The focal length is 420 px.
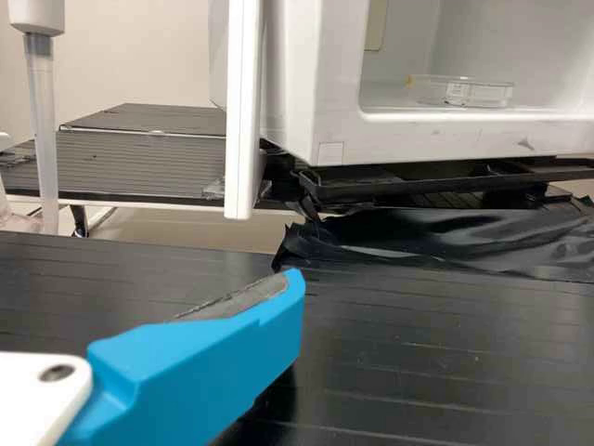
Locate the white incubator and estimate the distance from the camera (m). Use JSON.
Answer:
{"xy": [311, 94], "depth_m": 0.273}

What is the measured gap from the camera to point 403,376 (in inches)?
6.76

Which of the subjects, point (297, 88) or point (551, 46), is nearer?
point (297, 88)

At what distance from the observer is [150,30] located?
2.813ft

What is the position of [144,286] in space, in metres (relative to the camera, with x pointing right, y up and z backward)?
(-0.082, -0.034, -0.225)

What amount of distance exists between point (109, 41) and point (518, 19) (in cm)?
77.1

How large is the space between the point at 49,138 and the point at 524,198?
407 mm

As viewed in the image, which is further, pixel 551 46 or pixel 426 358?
pixel 551 46

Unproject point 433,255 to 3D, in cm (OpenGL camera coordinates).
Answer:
(10.2, -2.5, -31.2)

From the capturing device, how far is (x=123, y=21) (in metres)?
0.85

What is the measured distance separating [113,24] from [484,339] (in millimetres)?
926

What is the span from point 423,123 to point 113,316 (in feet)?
0.79

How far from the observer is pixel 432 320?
0.21m

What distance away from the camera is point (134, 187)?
0.38 metres

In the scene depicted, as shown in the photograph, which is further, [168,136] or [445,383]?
[168,136]

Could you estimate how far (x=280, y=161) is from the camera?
0.38 meters

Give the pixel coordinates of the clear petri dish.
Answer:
(481, 92)

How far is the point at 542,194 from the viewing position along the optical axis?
1.283 feet

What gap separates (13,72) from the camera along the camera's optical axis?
35.99 inches
